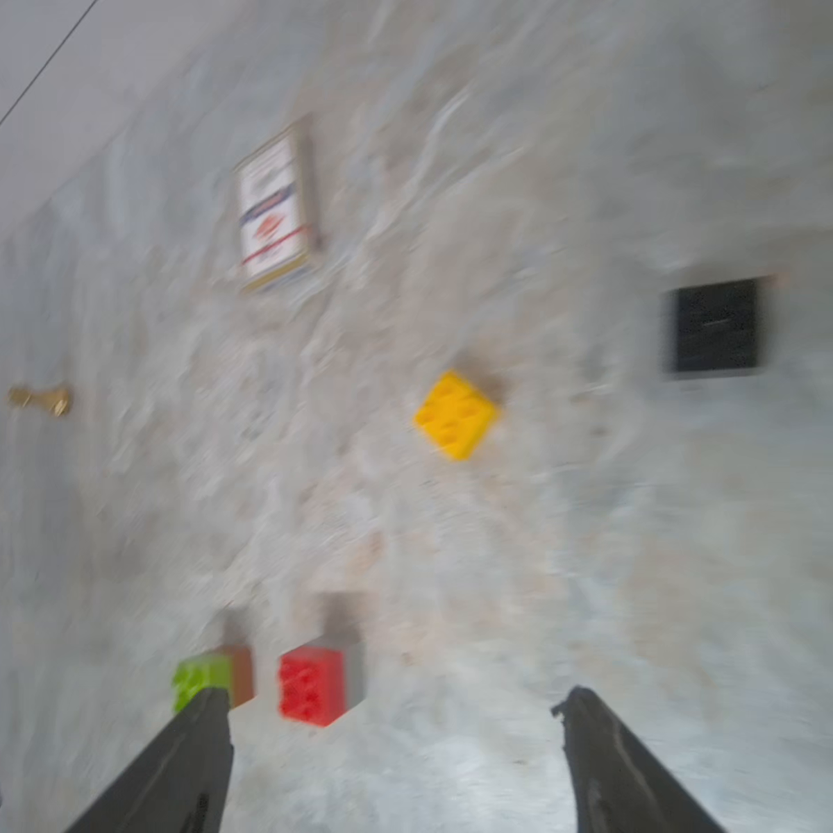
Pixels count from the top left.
Is the red lego brick at <312, 698> less than 0.46m away from the gripper tips or not? yes
